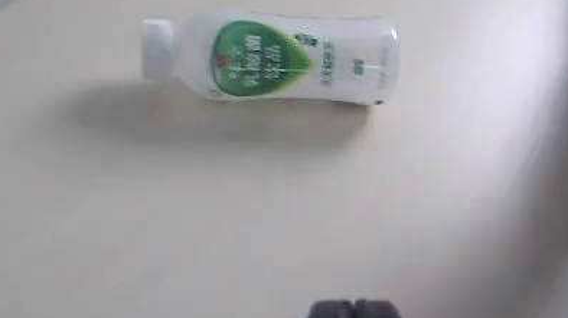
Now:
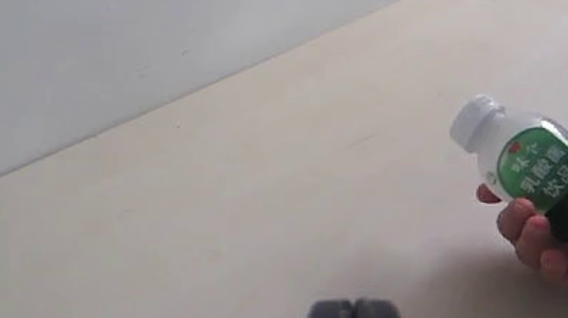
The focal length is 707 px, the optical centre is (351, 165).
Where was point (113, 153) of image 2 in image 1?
out of view
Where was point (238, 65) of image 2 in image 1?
out of view
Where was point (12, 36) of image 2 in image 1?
out of view
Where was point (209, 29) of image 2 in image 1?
out of view
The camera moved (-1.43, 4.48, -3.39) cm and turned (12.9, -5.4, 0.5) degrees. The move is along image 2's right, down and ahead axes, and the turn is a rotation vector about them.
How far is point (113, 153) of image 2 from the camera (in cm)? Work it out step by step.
Match in image 1: out of view, so can't triangulate
Depth ≈ 56.2 cm
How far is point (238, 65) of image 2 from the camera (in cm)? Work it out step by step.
Match in image 1: out of view, so can't triangulate
Depth ≈ 66.1 cm
